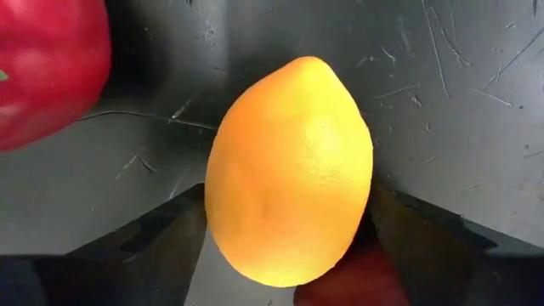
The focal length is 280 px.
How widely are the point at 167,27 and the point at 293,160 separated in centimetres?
7.9

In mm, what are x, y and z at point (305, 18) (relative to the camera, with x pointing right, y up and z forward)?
(14, 56, 113)

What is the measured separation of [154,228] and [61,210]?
0.093m

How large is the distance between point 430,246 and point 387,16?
0.303ft

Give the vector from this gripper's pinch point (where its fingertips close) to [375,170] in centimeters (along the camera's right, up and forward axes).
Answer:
(4.0, 1.0, 2.3)

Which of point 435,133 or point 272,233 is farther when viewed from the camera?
point 435,133

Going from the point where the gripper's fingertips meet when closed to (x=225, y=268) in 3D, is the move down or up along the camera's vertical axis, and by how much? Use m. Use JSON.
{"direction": "down", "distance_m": 0.041}

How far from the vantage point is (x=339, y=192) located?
8.4cm

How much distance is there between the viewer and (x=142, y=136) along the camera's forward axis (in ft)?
0.401

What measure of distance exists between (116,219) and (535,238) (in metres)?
0.218

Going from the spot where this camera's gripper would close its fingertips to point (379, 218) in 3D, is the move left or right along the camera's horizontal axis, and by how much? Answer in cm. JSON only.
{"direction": "right", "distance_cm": 2.8}

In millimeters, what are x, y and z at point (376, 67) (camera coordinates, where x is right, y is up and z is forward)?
(46, 37, 120)

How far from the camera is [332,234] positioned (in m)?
0.088

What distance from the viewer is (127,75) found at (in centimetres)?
11.5

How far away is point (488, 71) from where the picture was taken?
0.123 metres

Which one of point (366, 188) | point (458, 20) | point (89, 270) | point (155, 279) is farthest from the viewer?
point (458, 20)

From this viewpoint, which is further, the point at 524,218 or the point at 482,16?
the point at 524,218

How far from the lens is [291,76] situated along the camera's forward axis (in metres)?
0.084

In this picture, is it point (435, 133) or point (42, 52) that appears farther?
point (435, 133)

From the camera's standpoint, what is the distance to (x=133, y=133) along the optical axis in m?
0.122

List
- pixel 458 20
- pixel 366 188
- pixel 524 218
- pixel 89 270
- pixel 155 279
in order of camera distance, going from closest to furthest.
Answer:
pixel 89 270, pixel 155 279, pixel 366 188, pixel 458 20, pixel 524 218

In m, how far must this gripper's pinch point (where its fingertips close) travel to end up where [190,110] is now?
0.060

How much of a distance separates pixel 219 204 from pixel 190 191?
1.3 centimetres

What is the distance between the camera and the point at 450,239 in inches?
2.57

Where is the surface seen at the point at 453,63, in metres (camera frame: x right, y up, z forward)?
(0.081, 0.040, 0.121)

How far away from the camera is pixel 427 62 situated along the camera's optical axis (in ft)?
0.394

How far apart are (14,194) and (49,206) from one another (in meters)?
0.016
